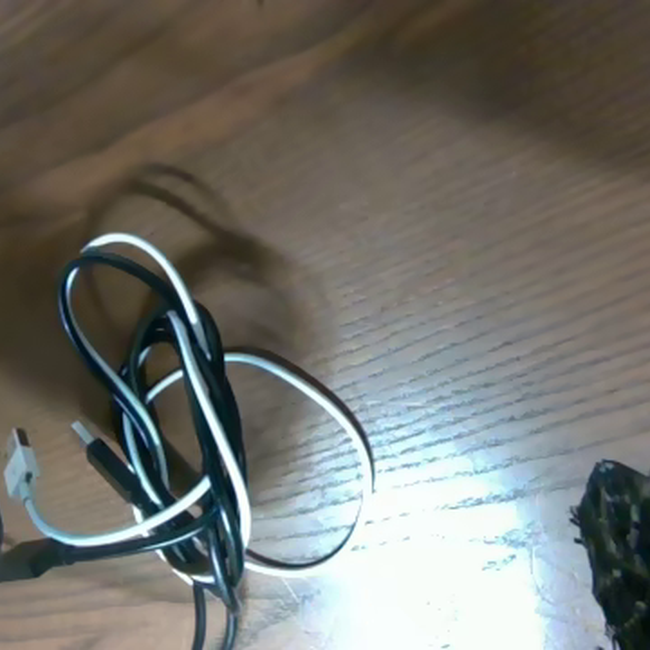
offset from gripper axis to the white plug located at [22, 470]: left 12 centimetres, down 10 centimetres
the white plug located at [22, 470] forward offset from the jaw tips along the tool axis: 14 centimetres
